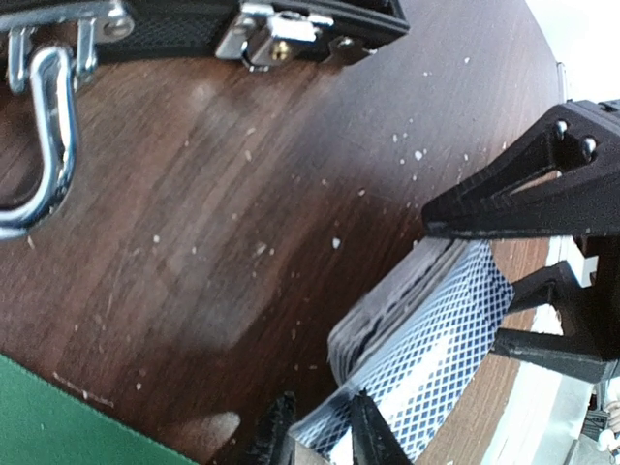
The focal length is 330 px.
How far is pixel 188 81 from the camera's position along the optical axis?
8.2cm

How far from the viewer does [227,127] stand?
8.9 centimetres

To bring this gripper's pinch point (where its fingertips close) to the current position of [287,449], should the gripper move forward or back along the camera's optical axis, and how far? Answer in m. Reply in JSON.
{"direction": "back", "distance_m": 0.029}

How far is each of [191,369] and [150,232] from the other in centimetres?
3.8

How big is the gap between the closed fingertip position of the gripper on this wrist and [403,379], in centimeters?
2.7

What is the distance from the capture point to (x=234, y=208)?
0.090m

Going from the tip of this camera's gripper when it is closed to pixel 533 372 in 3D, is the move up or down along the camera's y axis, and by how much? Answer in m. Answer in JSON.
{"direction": "down", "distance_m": 0.060}

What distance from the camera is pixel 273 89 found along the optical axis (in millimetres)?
98

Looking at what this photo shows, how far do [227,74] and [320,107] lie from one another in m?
0.035

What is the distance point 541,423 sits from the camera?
0.252 metres

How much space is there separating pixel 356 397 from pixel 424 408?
0.031 meters

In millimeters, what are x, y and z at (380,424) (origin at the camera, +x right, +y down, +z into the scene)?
(15, 46, 72)

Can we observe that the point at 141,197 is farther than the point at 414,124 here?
No

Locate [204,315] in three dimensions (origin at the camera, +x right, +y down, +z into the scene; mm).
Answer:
(-31, 20, 83)

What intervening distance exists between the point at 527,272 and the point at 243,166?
22.1cm

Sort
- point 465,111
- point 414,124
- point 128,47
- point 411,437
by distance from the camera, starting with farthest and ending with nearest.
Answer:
point 465,111 > point 414,124 > point 411,437 > point 128,47

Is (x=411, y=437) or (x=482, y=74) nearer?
(x=411, y=437)

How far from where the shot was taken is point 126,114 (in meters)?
0.072

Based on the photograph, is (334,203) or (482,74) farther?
(482,74)

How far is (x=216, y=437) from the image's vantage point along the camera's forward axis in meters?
0.082

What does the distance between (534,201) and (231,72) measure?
0.098 metres

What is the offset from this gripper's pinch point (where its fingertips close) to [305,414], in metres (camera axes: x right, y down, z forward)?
(-0.006, 0.006, 0.006)

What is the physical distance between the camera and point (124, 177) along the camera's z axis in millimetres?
72

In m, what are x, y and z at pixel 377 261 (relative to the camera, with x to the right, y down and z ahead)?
(0.022, 0.007, 0.120)

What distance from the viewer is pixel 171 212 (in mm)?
80

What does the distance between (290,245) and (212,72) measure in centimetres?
5.9

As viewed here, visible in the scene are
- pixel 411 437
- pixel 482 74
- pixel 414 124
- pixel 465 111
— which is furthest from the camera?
pixel 482 74
